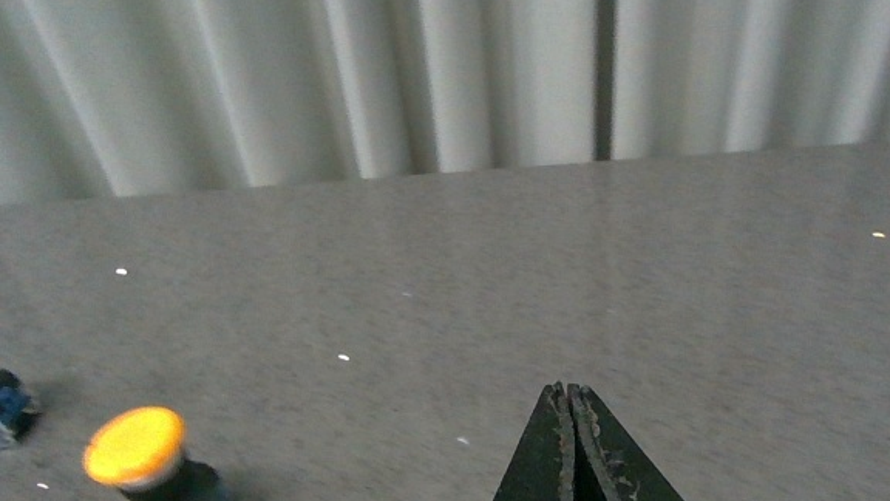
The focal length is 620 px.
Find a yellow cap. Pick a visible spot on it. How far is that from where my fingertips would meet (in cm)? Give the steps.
Where the fingertips would meet: pixel (543, 403), depth ≈ 10.0 cm
Yellow cap: pixel (139, 444), depth ≈ 27.1 cm
Ahead = object depth - fingertip depth = 27.1 - 10.0 = 17.1 cm
Right of the fingertips ≈ -16.5 cm
Down from the fingertips ≈ 5.7 cm
Straight-line distance = √(ahead² + right² + down²) = √(17.1² + (-16.5)² + 5.7²) = 24.4 cm
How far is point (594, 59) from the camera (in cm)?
58.5
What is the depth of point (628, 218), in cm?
55.7
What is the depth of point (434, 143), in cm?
64.9
